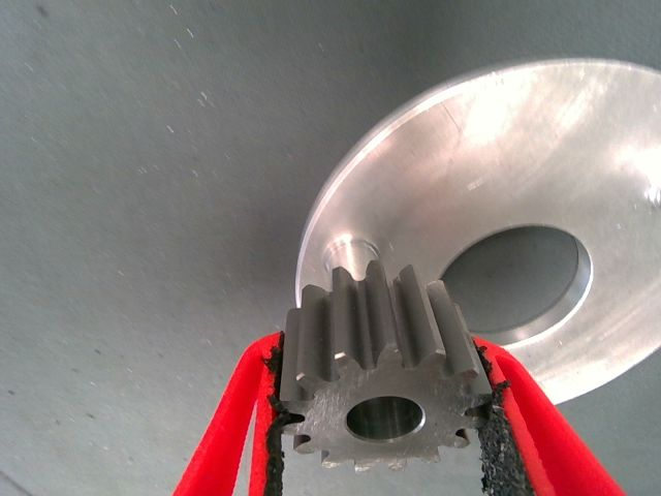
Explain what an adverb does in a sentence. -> An adverb modifies a verb, an adjective, another adverb or a whole sentence, often telling how, when or where something happens.
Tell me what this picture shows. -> A gripper with red fingers holds a small toothed metal gear above a shiny round metal plate with a large hole, which rests on a dark grey surface.
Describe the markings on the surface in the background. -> It has scattered small light scratches and a few dark specks.
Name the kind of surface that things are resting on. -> A flat, dark grey surface
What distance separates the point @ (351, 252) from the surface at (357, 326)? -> About 4.2 centimeters
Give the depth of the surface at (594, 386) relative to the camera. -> About 15.8 centimeters
